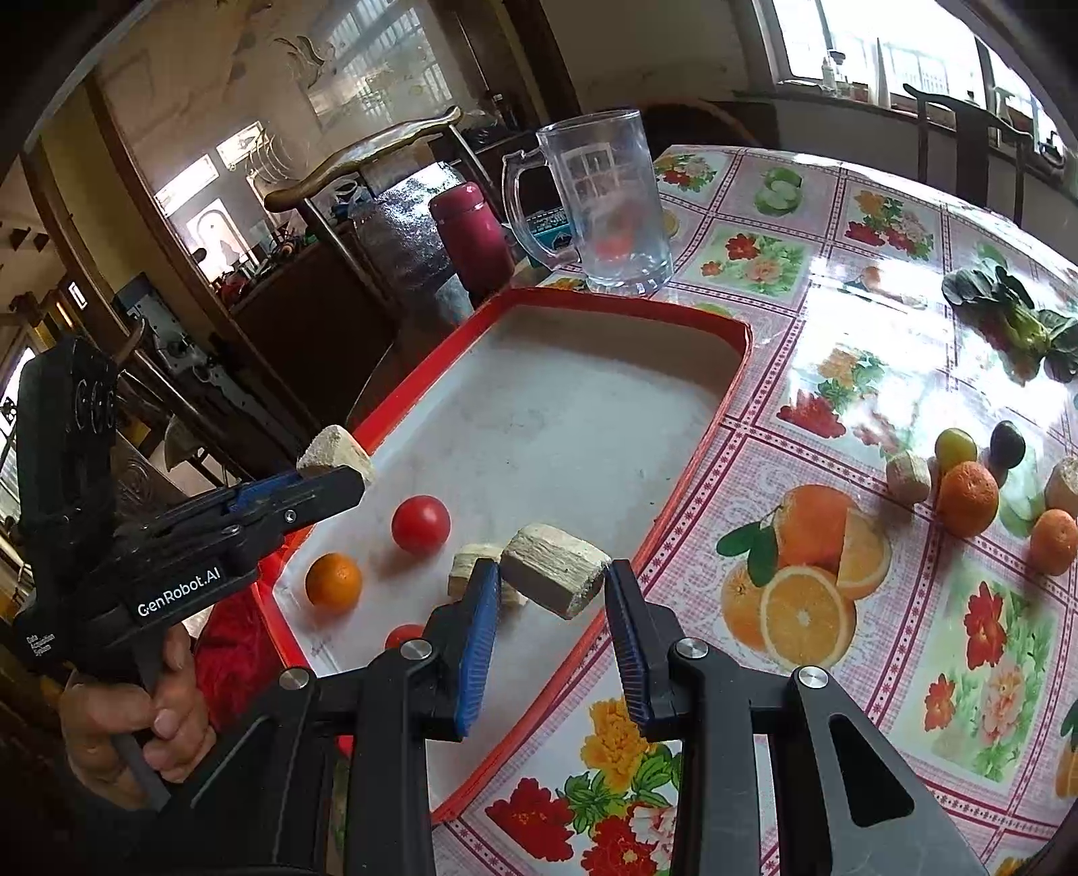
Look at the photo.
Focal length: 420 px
would the red tomato at (421, 518) travel farther from the camera or closer to it on its way to the beige cut chunk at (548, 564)?

Closer.

Quick check: is the beige cut chunk too wide for fingers that open to 4.2 centimetres? (Y/N)

N.

